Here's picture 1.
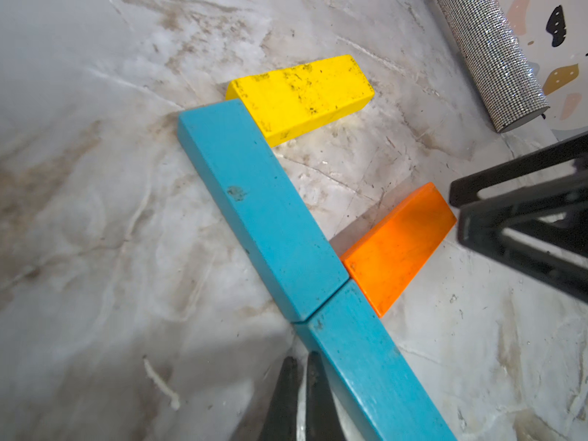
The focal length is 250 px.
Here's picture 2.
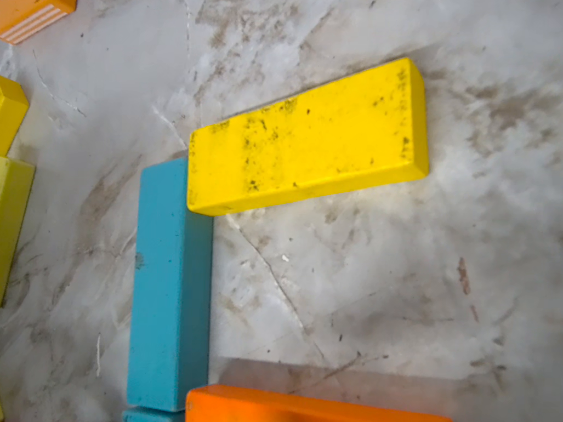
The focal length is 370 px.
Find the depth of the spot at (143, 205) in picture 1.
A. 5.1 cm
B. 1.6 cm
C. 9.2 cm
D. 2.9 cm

C

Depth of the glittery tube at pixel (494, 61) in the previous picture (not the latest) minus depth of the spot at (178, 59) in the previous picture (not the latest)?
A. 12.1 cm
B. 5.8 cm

A

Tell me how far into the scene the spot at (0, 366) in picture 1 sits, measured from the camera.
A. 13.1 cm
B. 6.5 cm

B

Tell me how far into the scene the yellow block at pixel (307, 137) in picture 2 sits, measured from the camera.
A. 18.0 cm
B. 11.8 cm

B

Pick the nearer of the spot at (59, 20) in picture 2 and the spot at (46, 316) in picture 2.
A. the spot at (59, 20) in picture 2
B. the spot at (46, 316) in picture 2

B

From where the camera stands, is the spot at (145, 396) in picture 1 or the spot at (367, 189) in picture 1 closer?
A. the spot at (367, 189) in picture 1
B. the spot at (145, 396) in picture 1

B

